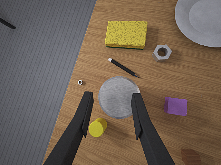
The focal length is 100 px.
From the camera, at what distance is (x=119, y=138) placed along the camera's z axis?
271 mm

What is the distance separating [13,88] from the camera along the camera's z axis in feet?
4.362

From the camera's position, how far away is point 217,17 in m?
0.268

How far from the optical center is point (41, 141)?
3.871 feet

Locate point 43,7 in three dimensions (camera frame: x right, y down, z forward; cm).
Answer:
(-91.6, -103.4, 142.3)

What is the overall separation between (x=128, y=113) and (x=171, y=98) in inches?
5.27

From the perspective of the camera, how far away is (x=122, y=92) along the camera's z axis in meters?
0.176

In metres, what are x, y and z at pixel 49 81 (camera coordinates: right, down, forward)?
(-0.741, -0.010, 1.262)

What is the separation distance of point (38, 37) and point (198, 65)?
170.2 cm

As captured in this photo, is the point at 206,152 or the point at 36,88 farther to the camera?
the point at 36,88

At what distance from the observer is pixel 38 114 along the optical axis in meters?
1.229

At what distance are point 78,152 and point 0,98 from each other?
5.604 ft

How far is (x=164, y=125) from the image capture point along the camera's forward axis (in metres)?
0.259

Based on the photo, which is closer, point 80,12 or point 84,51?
point 84,51

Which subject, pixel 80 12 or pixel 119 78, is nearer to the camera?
pixel 119 78

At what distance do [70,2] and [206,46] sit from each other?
1661 millimetres

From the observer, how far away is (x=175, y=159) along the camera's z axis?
9.68 inches
